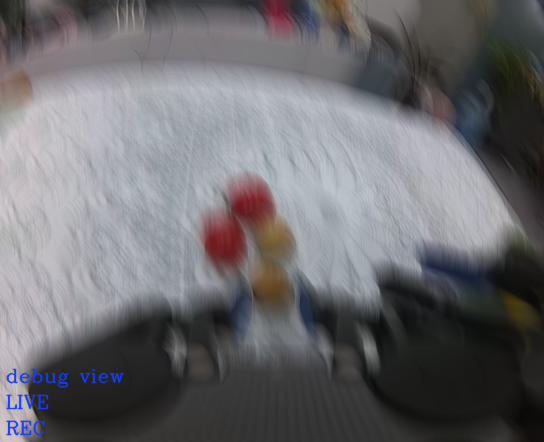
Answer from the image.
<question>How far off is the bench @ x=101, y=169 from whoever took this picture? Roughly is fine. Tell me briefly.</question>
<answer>Its depth is about 0.20 m.</answer>
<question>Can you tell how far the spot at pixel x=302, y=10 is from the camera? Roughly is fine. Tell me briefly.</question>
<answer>Looks like 1.17 m.</answer>
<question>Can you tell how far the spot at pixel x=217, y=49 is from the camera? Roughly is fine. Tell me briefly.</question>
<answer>It's roughly 1.10 m from the lens.</answer>
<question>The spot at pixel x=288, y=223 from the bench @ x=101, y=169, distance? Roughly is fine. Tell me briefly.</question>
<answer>Straight line: 0.19 m.</answer>
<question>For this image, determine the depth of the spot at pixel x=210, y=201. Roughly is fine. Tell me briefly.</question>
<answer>About 0.21 m from the camera.</answer>
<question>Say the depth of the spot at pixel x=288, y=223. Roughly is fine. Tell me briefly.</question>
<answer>Roughly 0.22 m from the viewpoint.</answer>
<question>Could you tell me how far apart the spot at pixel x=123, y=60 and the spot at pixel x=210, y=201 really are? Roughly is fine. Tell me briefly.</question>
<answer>1.42 m or so.</answer>
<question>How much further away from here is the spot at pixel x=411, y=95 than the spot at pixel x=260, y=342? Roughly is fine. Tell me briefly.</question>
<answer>The spot at pixel x=411, y=95 is 1.36 m farther back.</answer>
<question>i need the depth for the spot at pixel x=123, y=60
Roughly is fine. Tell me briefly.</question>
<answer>0.99 m.</answer>
